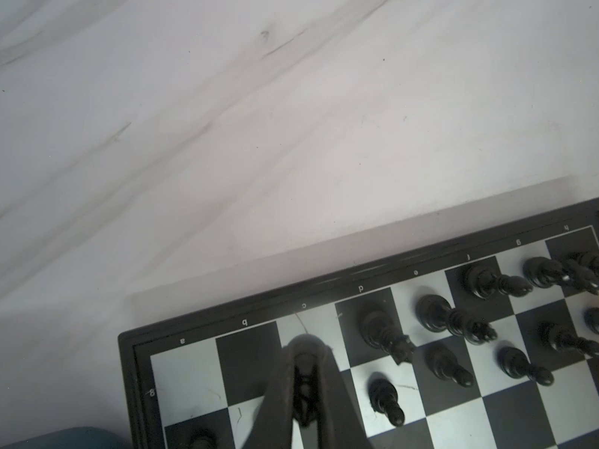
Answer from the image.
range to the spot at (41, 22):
18.7 cm.
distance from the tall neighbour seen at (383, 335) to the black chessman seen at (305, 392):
5.5 cm.
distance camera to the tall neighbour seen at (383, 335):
12.3 cm.
